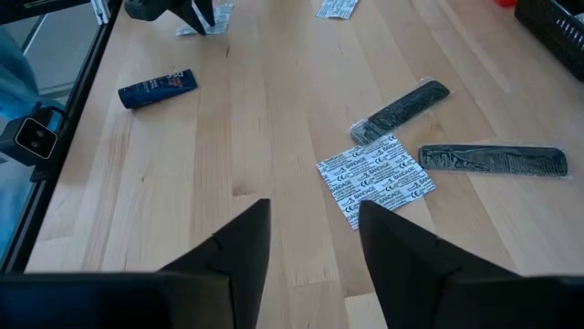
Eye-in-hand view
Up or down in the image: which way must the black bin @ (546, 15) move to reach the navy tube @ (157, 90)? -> Down
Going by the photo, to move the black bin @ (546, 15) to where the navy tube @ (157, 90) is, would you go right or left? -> Left
